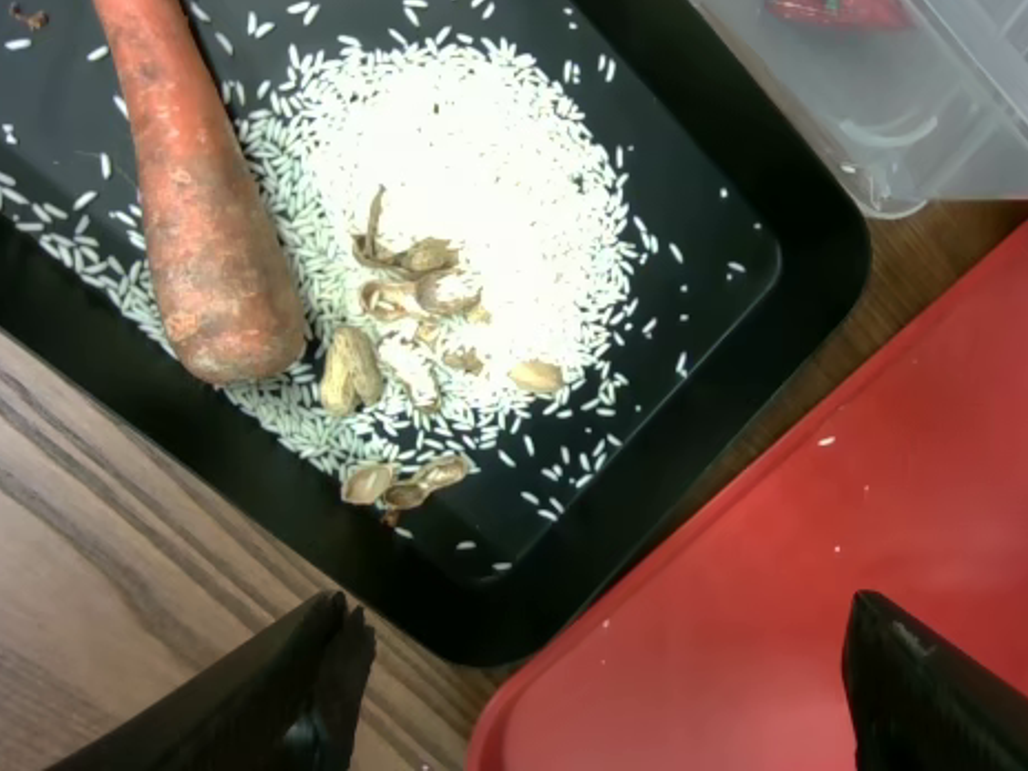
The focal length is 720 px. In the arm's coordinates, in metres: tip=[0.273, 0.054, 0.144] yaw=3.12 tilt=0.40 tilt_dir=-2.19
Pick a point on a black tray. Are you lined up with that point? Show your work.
Black tray: pixel (479, 617)
Where the gripper would land: (496, 417)
Error right in the image ≈ -0.008 m
Error up in the image ≈ -0.065 m
Image right, in the arm's axes = (cos(yaw), sin(yaw)) = (cos(3.12), sin(3.12)) = (-1.000, 0.022)
Image up, in the arm's axes = (-sin(yaw), cos(yaw)) = (-0.022, -1.000)
Move = error right · image right + error up · image up = -0.008 · (-1.000, 0.022) + (-0.065) · (-0.022, -1.000) = (0.009, 0.065) m
Goal = tip + move = (0.273, 0.054) + (0.009, 0.065) = (0.282, 0.119) m
Length of the move = √(0.009² + 0.065²) = 0.066 m
Lined up (within 0.02 m)? 0.066 ≥ 0.02, so no
